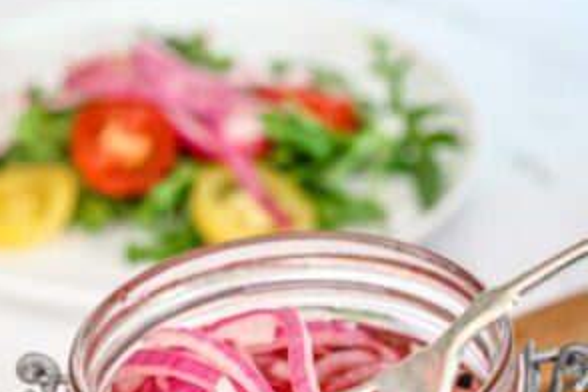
Can u tell how long the yellow tomato slice located at (243, 209) is
Roughly 3.8 cm.

Estimate the red tomato slice located at (123, 147)'s real width, not how big it looks in the image.
Roughly 3.4 cm.

